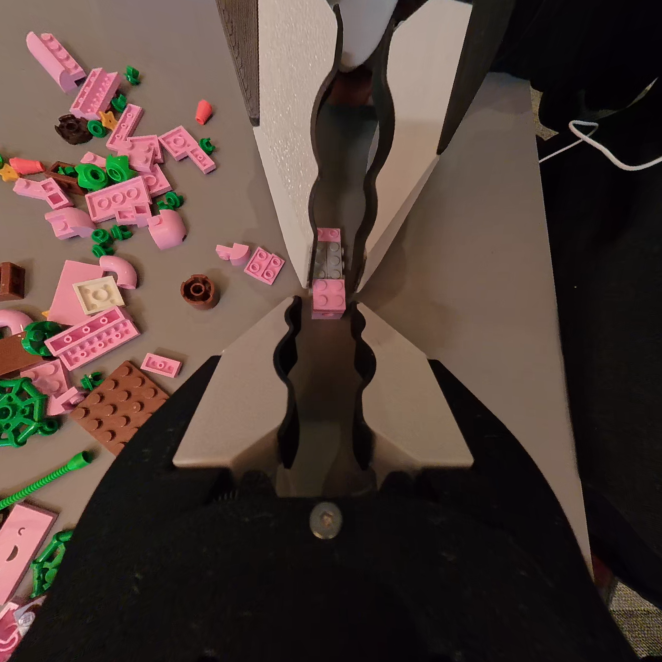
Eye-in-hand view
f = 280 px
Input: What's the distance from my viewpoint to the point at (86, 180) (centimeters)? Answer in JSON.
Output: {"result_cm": 14.2}
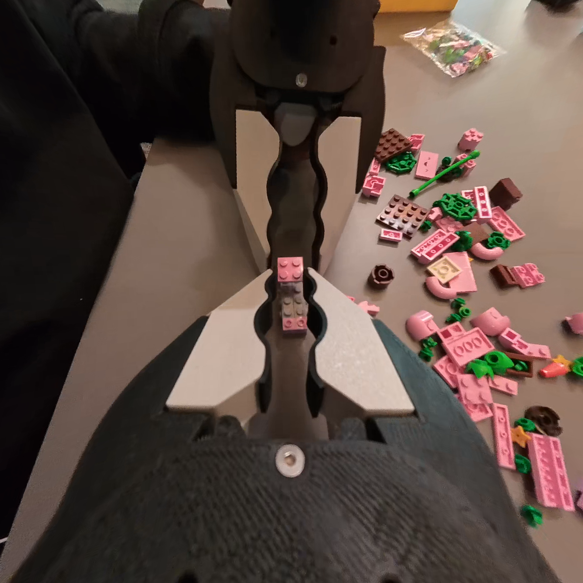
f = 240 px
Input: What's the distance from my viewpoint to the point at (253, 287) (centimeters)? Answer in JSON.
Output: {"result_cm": 11.2}
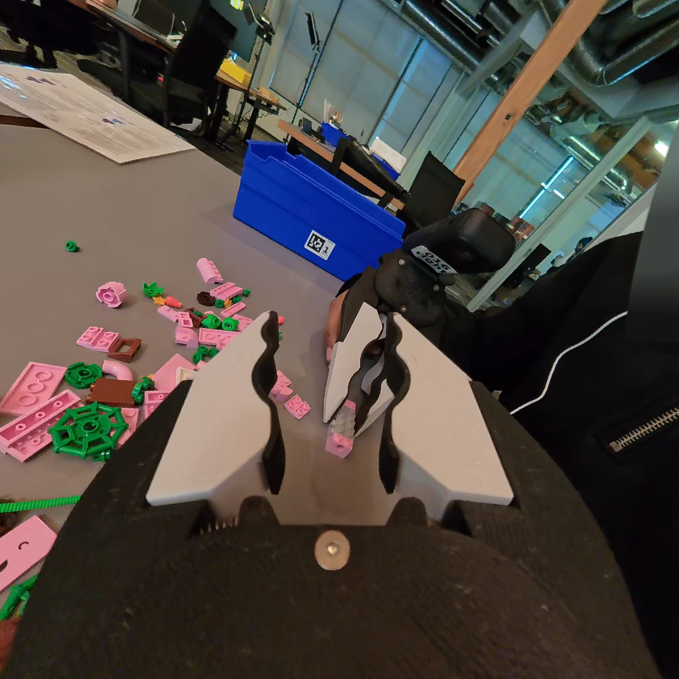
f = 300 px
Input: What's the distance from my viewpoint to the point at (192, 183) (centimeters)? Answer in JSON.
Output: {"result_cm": 46.8}
